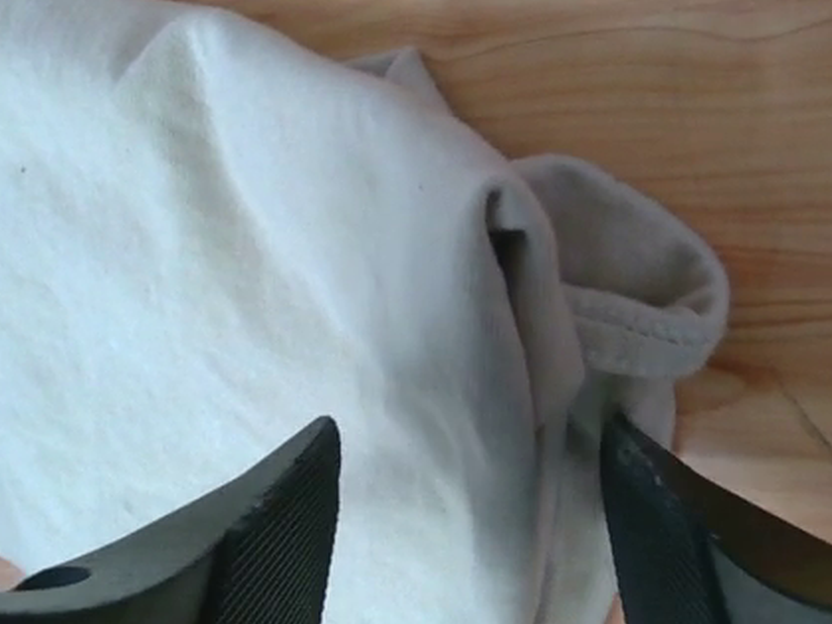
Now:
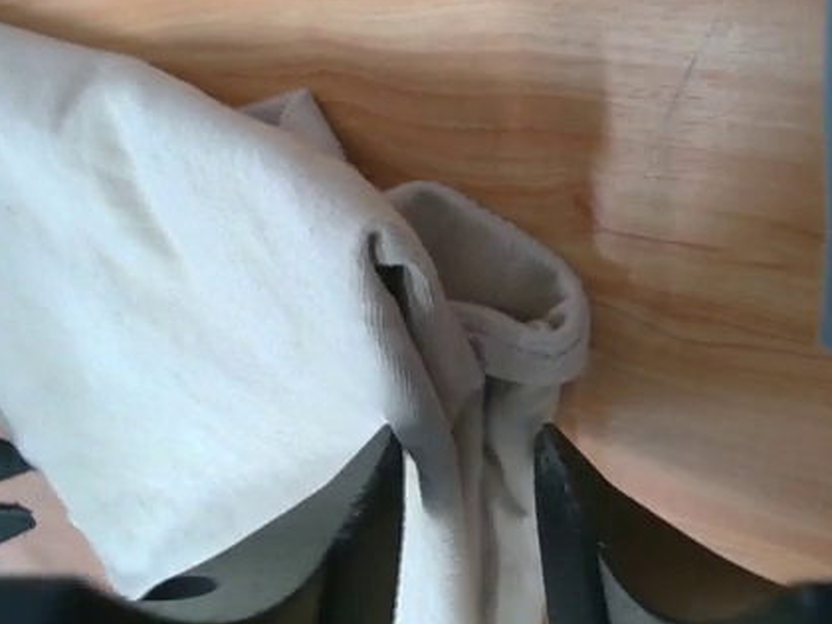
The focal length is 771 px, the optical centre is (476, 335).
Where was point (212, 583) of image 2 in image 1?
on the gripper
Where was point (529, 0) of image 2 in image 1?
out of view
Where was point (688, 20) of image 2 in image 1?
out of view
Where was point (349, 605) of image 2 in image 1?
on the gripper
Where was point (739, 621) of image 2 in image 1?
on the gripper
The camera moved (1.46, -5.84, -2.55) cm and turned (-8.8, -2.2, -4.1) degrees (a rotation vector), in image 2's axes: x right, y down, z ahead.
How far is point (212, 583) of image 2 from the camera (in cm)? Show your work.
Match in image 1: it moves with the camera, so can't triangulate
Depth by eye ≈ 7.4 cm
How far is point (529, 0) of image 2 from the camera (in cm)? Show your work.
Match in image 1: out of view, so can't triangulate
Depth by eye ≈ 11.7 cm
